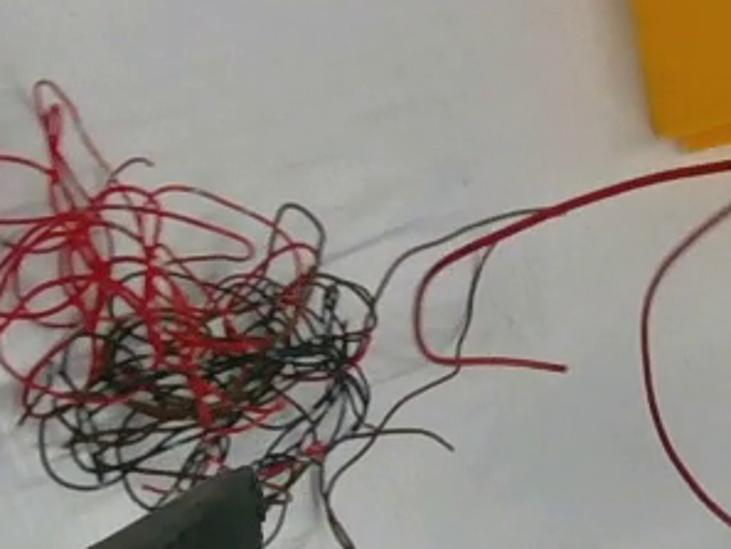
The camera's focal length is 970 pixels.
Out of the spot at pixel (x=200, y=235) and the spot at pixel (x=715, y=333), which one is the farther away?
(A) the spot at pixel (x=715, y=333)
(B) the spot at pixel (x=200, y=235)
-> (A)
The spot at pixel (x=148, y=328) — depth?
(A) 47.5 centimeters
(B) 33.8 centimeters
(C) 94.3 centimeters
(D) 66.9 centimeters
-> (B)
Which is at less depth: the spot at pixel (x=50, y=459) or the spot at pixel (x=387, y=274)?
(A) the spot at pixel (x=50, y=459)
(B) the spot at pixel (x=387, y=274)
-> (A)
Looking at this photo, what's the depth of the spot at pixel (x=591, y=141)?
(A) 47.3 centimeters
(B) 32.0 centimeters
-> (A)
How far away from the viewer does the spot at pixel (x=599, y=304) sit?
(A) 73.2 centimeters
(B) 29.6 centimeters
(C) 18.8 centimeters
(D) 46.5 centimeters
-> (D)
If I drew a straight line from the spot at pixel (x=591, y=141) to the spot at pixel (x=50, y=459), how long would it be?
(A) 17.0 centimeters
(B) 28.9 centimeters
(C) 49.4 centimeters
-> (B)
